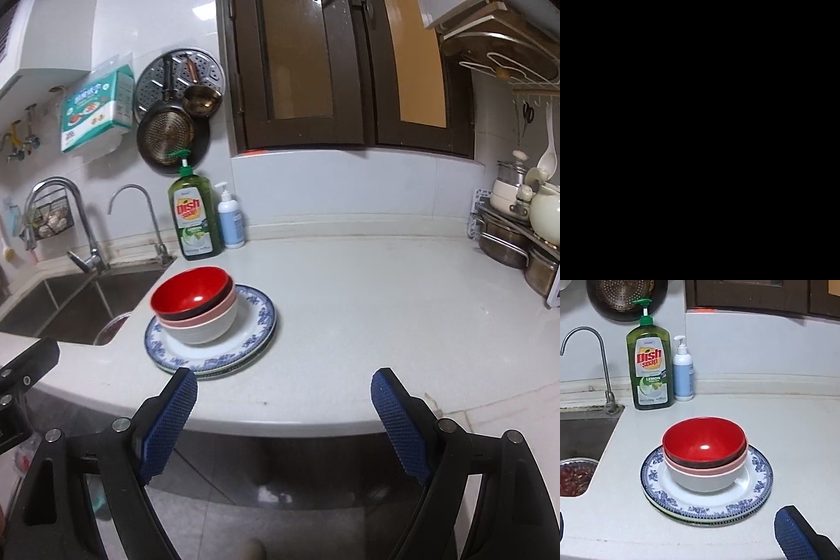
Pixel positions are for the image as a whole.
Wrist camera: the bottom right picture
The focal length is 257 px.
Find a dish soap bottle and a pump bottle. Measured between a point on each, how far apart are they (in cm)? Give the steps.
Dish soap bottle: pixel (649, 368), depth ≈ 60.7 cm
Pump bottle: pixel (683, 370), depth ≈ 65.5 cm
Offset in the image plane ≈ 8.5 cm
Depth offset = 65.5 - 60.7 = 4.8 cm
Straight-line distance = sqrt(offset in the image plane^2 + depth offset^2) = sqrt(8.5^2 + 4.8^2) = 9.8 cm
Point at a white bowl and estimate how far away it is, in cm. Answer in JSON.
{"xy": [705, 483], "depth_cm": 33.3}
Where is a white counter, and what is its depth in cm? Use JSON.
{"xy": [831, 460], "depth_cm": 43.1}
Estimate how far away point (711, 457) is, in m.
0.39
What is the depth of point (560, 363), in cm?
72.8
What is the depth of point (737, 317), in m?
0.64
